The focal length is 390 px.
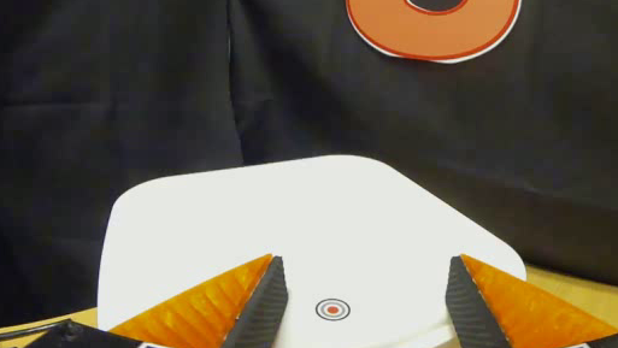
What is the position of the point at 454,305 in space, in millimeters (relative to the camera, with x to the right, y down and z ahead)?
(56, 63, 142)

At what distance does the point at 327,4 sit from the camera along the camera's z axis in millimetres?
545

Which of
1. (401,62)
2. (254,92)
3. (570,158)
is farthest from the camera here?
(254,92)

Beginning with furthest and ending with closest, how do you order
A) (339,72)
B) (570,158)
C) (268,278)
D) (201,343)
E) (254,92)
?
(254,92)
(339,72)
(570,158)
(268,278)
(201,343)

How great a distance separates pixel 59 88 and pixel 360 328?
749mm

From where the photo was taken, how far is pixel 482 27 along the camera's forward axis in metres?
0.379

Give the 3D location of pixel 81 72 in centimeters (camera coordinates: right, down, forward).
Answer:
(-45.5, -19.5, 63.6)

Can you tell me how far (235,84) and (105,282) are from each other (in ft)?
2.143

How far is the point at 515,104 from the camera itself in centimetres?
38.8

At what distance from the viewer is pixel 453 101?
17.64 inches

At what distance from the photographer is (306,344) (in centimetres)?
14.0

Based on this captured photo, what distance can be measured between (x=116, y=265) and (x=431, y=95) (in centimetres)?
42.6

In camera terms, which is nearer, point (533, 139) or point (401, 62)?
point (533, 139)

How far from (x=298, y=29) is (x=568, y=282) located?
24.64 inches

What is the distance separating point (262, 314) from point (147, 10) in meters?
0.704

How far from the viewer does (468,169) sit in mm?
471

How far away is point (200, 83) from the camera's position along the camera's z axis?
0.739 metres

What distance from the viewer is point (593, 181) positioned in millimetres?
347

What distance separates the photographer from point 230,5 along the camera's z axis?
691 millimetres

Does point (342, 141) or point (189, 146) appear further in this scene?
point (189, 146)

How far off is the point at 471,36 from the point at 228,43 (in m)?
0.501

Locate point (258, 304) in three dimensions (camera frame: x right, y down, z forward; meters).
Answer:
(-0.019, 0.052, 0.127)

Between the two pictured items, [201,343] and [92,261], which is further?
[92,261]
